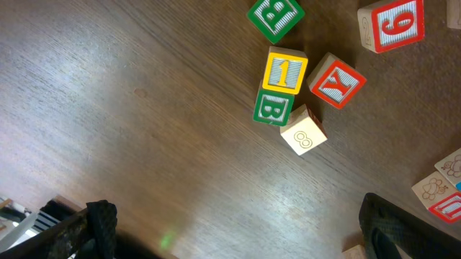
With y measured upward from the image's bottom edge, which of the green cube at pixel (x=274, y=101) or the yellow cube at pixel (x=287, y=60) comes first when sorting by y ascending?
the green cube
Would the yellow cube at pixel (x=287, y=60) have a bigger row number than the green cube at pixel (x=274, y=101) in an image array where row 0 is the top?
no
